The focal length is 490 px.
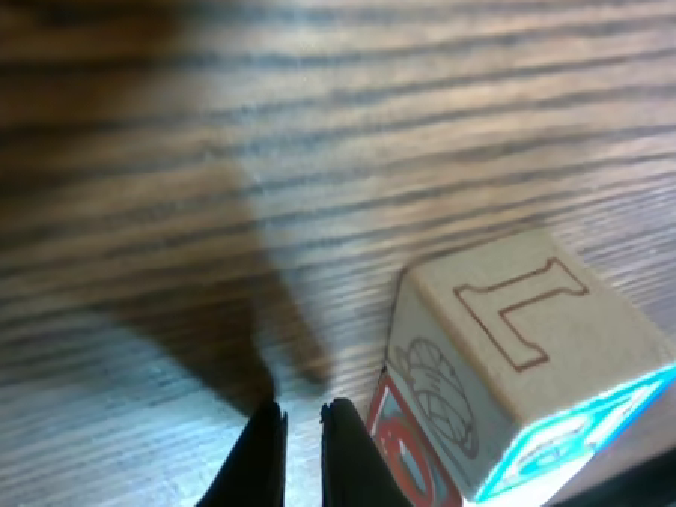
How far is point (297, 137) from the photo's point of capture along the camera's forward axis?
54mm

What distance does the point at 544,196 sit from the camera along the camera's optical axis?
8.3 cm

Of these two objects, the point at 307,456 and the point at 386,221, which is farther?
the point at 307,456

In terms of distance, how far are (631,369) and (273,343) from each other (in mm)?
51

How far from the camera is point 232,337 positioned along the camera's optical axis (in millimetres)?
74

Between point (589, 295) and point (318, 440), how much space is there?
67 millimetres

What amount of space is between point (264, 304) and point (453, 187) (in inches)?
1.27

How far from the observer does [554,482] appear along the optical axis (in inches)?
3.63

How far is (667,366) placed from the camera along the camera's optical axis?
7.0 centimetres

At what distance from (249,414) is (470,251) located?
0.165 feet

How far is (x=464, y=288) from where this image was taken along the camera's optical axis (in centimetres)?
7.8

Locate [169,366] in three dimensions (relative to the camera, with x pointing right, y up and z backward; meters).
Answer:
(-0.026, -0.017, -0.072)

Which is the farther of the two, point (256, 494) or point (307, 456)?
point (307, 456)

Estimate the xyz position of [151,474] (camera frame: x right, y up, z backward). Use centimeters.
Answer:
(-3.6, -4.3, -9.2)

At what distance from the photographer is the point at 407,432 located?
96mm

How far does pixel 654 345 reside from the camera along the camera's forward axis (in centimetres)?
7.2

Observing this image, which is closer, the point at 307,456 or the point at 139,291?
the point at 139,291

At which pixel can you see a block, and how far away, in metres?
(521, 349), 0.070 metres
